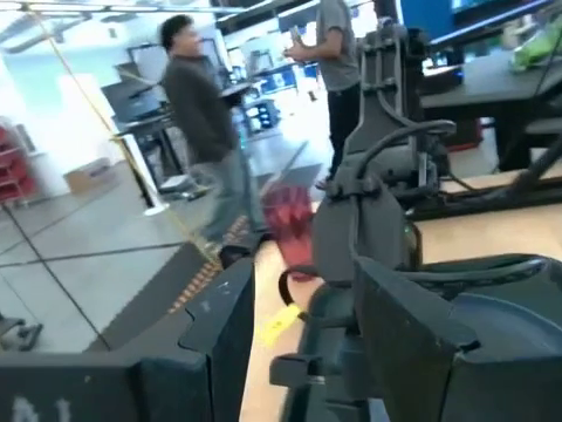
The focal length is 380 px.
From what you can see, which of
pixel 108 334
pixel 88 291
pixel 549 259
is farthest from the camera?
pixel 88 291

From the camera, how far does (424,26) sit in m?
1.036

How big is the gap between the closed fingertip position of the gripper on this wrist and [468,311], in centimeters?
47.3

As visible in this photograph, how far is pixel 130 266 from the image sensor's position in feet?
10.080

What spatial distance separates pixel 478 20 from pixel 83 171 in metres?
5.524

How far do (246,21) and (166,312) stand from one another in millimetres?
4520

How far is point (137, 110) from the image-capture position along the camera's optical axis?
169.98 inches

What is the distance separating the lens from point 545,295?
501 millimetres

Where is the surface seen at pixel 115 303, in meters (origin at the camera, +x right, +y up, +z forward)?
(-1.145, -0.635, 2.572)

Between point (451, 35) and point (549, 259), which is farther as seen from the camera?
point (451, 35)

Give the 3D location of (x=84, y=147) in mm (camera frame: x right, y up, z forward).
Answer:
(-2836, 920, 5389)

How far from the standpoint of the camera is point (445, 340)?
6.3 centimetres

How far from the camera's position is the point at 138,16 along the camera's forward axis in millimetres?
5183

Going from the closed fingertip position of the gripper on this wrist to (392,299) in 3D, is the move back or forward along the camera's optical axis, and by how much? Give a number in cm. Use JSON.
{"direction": "back", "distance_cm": 2.8}

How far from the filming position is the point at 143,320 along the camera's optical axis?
227.1 cm

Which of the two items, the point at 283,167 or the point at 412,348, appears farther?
the point at 283,167

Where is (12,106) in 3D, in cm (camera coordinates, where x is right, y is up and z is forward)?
(-357.9, 139.4, 492.2)

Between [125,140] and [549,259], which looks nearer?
[549,259]

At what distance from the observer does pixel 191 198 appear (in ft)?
14.225

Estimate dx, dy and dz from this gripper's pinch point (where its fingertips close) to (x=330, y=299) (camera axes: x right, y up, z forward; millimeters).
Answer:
(73, -124, 507)

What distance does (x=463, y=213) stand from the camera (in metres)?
0.752

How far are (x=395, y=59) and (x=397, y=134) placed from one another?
12.6 cm

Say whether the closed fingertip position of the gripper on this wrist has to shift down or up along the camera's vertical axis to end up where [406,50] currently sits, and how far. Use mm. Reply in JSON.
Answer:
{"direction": "up", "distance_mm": 198}

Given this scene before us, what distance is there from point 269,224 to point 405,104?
0.336 m

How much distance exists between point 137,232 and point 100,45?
290.0 cm

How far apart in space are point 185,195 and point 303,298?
13.065 ft

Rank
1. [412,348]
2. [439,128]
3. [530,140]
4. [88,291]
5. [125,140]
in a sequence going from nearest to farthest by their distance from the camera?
[412,348], [439,128], [530,140], [88,291], [125,140]
